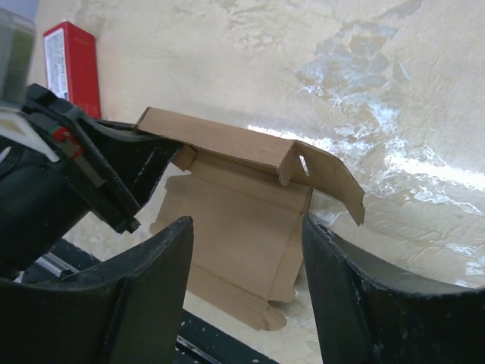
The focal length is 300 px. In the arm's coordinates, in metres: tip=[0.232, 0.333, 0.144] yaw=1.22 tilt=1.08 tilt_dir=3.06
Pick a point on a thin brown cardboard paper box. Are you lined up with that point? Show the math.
Thin brown cardboard paper box: at (245, 192)
Where the gripper would land if lowered vertically: (313, 224)
Error right in the picture ≈ -0.059 m
Error up in the picture ≈ 0.030 m
Picture right, in the arm's axes = (cos(yaw), sin(yaw)) = (cos(1.22), sin(1.22)) = (0.344, 0.939)
Picture up, in the arm's axes = (-sin(yaw), cos(yaw)) = (-0.939, 0.344)
Move = error right × picture right + error up × picture up = -0.059 × (0.344, 0.939) + 0.030 × (-0.939, 0.344) = (-0.048, -0.045) m
Goal = tip + move = (0.232, 0.333) + (-0.048, -0.045) = (0.184, 0.288) m
Distance to move = √((-0.048)² + (-0.045)²) = 0.066 m
Lined up (within 0.02 m)? 0.066 ≥ 0.02, so no
